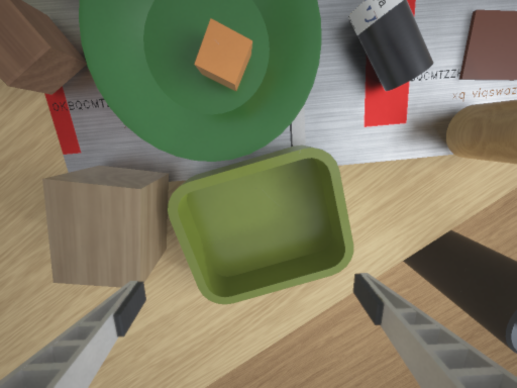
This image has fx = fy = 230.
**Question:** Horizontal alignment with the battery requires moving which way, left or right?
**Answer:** Right.

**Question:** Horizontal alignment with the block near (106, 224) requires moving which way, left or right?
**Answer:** Left.

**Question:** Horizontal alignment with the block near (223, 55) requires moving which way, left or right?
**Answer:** Left.

